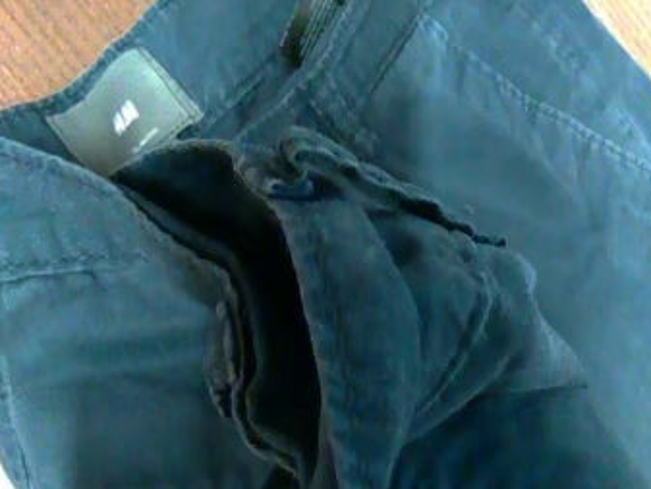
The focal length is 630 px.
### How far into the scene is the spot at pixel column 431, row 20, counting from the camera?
The spot at pixel column 431, row 20 has a depth from the camera of 25.9 cm.

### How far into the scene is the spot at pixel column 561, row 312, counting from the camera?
The spot at pixel column 561, row 312 has a depth from the camera of 26.3 cm.

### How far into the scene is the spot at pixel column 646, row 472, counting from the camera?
The spot at pixel column 646, row 472 has a depth from the camera of 26.8 cm.

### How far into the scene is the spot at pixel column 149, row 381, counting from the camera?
The spot at pixel column 149, row 381 has a depth from the camera of 17.7 cm.

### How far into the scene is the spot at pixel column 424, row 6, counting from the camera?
The spot at pixel column 424, row 6 has a depth from the camera of 25.8 cm.

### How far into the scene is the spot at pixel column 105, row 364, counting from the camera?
The spot at pixel column 105, row 364 has a depth from the camera of 17.6 cm.

